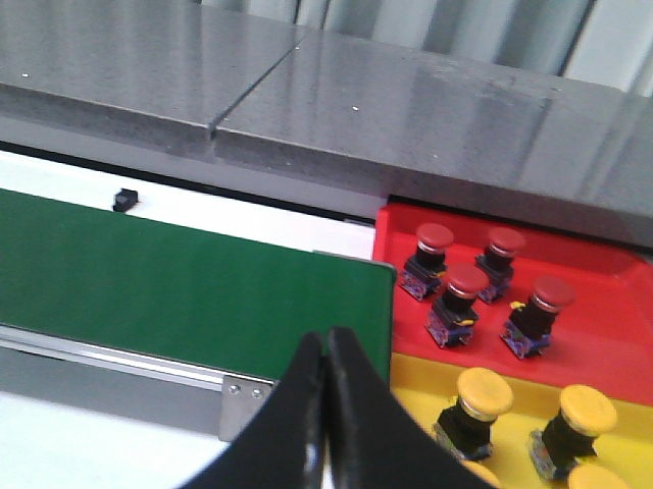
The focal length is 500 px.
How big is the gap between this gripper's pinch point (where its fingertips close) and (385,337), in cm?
26.9

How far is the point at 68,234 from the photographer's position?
1.390ft

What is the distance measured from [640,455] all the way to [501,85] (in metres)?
0.713

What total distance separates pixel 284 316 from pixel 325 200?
0.272 meters

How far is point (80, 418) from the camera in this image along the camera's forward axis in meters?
0.364

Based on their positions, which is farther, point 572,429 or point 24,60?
point 24,60

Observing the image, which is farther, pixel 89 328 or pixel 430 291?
pixel 430 291

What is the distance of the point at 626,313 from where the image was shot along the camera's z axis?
0.558 m

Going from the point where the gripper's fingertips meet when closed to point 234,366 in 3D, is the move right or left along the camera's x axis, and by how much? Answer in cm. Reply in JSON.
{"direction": "left", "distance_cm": 6.2}

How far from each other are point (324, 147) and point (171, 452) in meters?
0.359

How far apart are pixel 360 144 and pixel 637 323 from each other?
0.362 metres

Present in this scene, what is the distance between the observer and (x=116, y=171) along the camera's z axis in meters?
0.650

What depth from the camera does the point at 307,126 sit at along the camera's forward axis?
62.9 cm

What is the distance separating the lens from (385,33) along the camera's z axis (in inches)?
47.36

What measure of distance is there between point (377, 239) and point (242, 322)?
0.226 meters

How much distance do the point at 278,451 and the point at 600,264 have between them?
24.98 inches

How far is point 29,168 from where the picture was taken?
24.97 inches

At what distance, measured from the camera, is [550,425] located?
0.369 meters

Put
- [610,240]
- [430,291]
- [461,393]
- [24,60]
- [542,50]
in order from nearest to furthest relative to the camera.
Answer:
1. [461,393]
2. [430,291]
3. [610,240]
4. [24,60]
5. [542,50]

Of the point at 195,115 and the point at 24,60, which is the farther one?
the point at 24,60

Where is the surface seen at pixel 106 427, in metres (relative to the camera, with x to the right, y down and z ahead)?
(-0.155, 0.139, 0.361)

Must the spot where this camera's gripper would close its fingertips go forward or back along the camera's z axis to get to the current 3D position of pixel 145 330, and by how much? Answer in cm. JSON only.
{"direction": "forward", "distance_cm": 23.2}

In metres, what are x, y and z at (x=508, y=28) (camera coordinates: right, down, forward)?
(0.414, -0.458, 1.132)

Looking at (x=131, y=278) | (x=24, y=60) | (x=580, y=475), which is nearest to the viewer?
(x=580, y=475)

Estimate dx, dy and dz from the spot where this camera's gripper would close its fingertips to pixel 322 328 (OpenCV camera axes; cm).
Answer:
(-0.3, 4.0, 26.0)

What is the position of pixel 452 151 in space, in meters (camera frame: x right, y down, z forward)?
(0.162, -0.102, 0.631)

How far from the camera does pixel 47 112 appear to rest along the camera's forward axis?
23.90 inches
